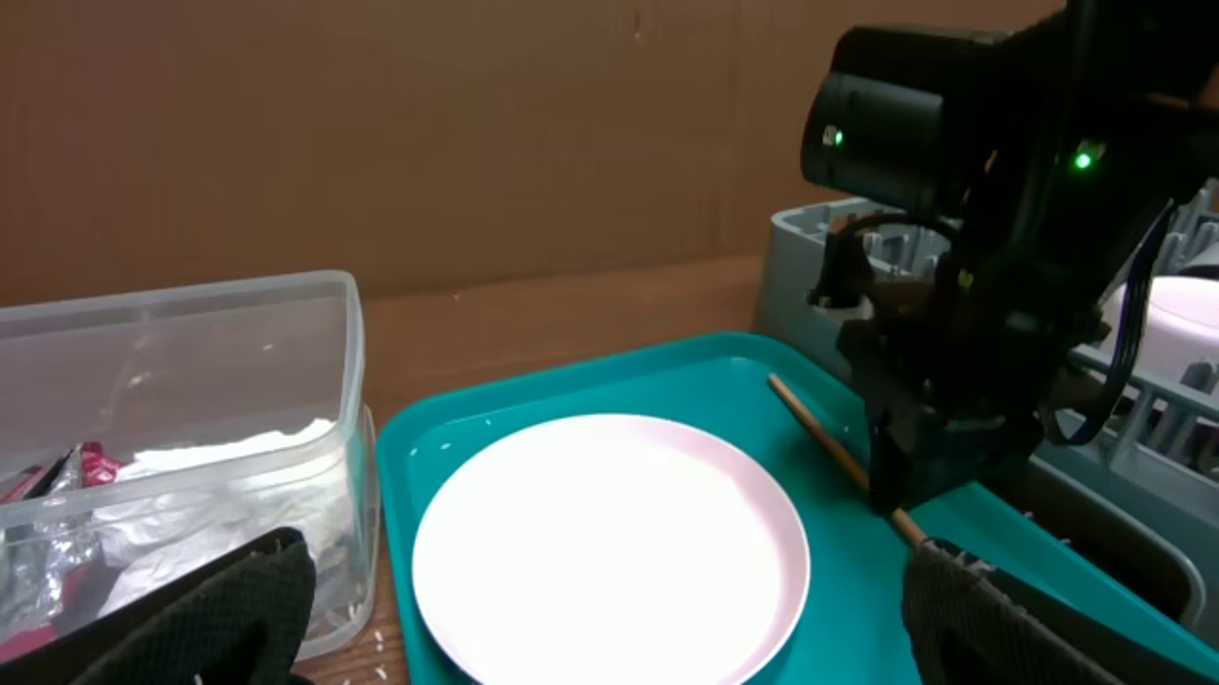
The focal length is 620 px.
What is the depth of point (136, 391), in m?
0.354
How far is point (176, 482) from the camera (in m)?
0.230
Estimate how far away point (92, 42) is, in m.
0.439
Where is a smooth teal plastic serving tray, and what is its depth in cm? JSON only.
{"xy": [692, 381], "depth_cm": 45.1}
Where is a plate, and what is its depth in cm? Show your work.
Position in the image: (612, 560)
Edge pixels: (414, 551), (806, 547)
Apparent span = √((806 - 414)² + (551 - 547)²) = 392 px
Real span ≈ 18.4 cm
Depth = focal length × real span / apparent span = 620 × 18.4 / 392 = 29.1 cm
